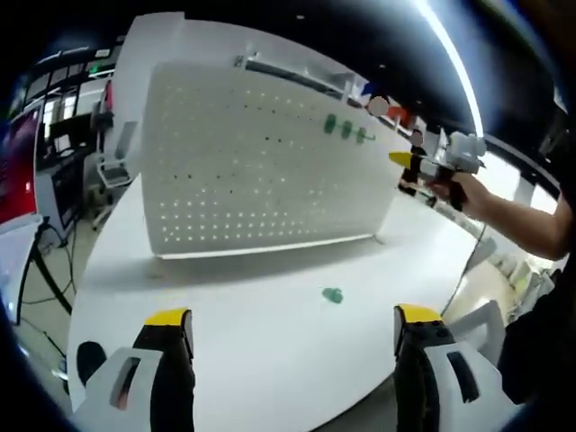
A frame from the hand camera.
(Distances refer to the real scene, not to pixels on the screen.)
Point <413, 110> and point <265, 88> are 507.0 centimeters apart.
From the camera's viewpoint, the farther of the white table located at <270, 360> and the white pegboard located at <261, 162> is the white pegboard.
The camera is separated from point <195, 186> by 30.2 centimeters.
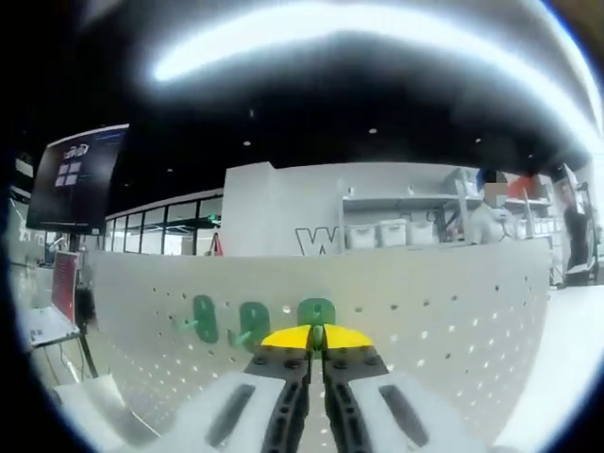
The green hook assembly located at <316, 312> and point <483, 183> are 326.1 centimeters apart.
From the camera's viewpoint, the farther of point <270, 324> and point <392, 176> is point <392, 176>.
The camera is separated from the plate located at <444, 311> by 12.0 centimeters.
